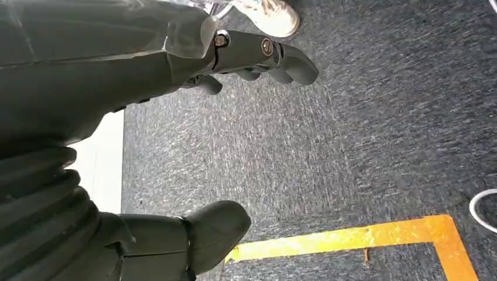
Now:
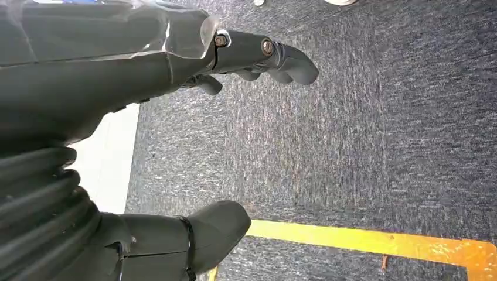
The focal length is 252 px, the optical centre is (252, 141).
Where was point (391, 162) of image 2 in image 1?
[352, 161]
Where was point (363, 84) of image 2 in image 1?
[315, 99]
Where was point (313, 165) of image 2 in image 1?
[288, 179]
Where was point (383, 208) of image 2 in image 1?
[354, 204]
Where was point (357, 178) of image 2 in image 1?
[327, 183]
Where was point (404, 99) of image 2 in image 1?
[351, 104]
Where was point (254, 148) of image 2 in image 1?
[232, 175]
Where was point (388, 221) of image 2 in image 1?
[361, 216]
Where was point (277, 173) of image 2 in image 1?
[257, 194]
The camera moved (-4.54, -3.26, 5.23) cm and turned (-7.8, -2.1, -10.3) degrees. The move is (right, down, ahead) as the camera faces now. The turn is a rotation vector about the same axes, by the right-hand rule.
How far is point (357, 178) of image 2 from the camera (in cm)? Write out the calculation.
In image 1: (327, 183)
Lens distortion: small
With the camera's turn undone = (327, 183) rotated by (7.8, 2.1, 10.3) degrees = (330, 162)
Disparity in x = 330 - 357 = -27 px
Pixels from centre = 330 - 252 = 78 px
Depth = (focal length * move right - pixels from centre * move ahead) / disparity = (252 * (-4.54) - 78 * 5.23) / (-27) = (-1144.08 - 407.94) / (-27) = -1552.02 / (-27) = 57.5 cm
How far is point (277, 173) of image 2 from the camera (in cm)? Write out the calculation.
In image 1: (257, 194)
Lens distortion: small
With the camera's turn undone = (257, 194) rotated by (7.8, 2.1, 10.3) degrees = (260, 160)
Disparity in x = 260 - 277 = -17 px
Pixels from centre = 260 - 252 = 8 px
Depth = (focal length * move right - pixels from centre * move ahead) / disparity = (252 * (-4.54) - 8 * 5.23) / (-17) = (-1144.08 - 41.84) / (-17) = -1185.92 / (-17) = 69.8 cm
